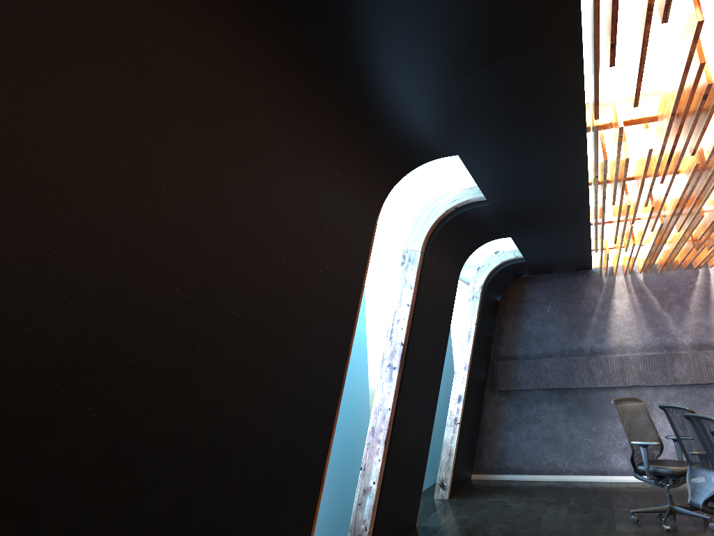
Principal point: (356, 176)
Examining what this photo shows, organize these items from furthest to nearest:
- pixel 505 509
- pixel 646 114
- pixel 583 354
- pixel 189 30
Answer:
1. pixel 583 354
2. pixel 505 509
3. pixel 646 114
4. pixel 189 30

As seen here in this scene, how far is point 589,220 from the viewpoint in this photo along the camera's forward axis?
644cm

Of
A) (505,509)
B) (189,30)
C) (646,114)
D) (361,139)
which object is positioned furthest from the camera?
(505,509)

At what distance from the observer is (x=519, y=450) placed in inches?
370

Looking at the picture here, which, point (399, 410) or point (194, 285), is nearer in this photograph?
point (194, 285)

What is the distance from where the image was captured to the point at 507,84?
3.37m

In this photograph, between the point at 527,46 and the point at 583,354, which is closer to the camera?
the point at 527,46

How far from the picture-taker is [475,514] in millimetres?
7085

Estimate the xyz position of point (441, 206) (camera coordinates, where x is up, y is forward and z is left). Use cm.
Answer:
(-29, 577, -80)

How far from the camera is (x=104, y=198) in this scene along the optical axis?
2.09 metres

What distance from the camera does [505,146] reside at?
168 inches

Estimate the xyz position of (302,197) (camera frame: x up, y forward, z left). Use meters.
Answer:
(-0.12, 3.39, 0.30)

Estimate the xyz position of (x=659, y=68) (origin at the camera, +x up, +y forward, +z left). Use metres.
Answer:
(0.77, 4.37, -2.16)

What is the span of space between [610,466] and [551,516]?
8.49 feet

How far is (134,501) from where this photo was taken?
94.3 inches

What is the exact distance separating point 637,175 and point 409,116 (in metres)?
2.36

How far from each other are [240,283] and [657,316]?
27.2 feet

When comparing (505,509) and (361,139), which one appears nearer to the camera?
(361,139)

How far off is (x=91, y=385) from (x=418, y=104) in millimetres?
2242

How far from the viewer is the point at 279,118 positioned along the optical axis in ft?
9.91

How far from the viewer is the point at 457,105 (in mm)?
3607

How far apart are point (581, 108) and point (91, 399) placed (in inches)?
119

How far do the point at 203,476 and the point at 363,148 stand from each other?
6.56ft
